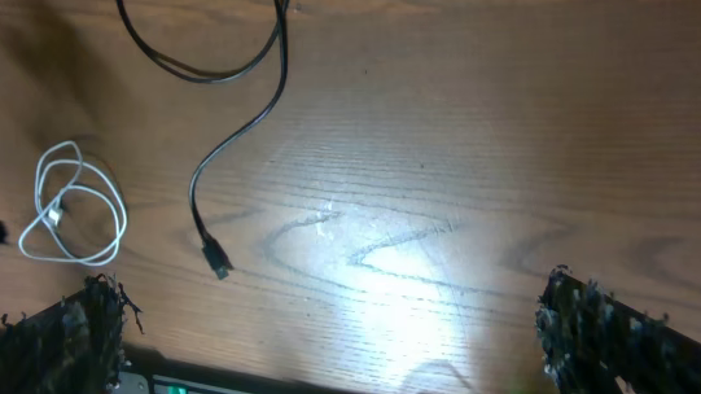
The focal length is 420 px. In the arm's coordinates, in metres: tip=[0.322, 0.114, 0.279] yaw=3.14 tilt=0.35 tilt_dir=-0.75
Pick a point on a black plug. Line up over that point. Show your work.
Black plug: at (213, 250)
Where the gripper would land: (406, 143)
Error right in the picture: about -0.196 m
Error up in the picture: about -0.122 m
Picture right, in the arm's axes = (cos(yaw), sin(yaw)) = (cos(3.14), sin(3.14)) = (-1.000, 0.002)
Picture up, in the arm's axes = (-sin(yaw), cos(yaw)) = (-0.002, -1.000)
Move = error right * picture right + error up * picture up = -0.196 * (-1.000, 0.002) + (-0.122) * (-0.002, -1.000) = (0.196, 0.122) m
Goal = tip + move = (0.322, 0.114) + (0.196, 0.122) = (0.518, 0.236) m
Length of the move = sqrt(0.196^2 + 0.122^2) = 0.231 m
Already lined up (within 0.02 m)? 0.231 >= 0.02, so no
